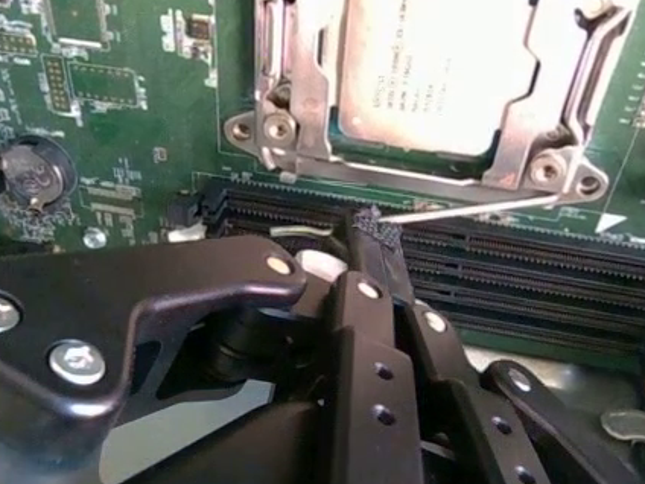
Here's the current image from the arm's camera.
the thin silvery locking lever at pixel (501, 206) distance from lens: 17cm.
distance the cpu cover at pixel (590, 52) to the surface at (79, 60): 13cm.
how much farther the surface at (195, 125) is than the cpu cover at pixel (590, 52): 4cm.
